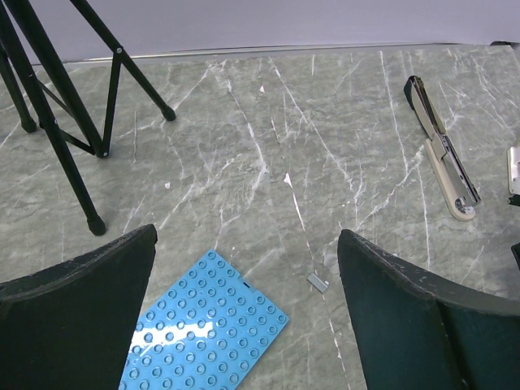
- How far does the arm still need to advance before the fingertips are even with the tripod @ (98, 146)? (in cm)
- 25.6cm.
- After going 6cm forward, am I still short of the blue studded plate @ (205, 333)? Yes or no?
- No
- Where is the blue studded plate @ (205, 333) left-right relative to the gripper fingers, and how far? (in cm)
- Just about 5.4cm to the left.
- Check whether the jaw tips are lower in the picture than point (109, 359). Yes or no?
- No.
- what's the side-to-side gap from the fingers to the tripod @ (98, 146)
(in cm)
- That's 22.5cm to the left.
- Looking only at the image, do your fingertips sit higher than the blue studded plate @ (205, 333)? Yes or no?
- Yes.
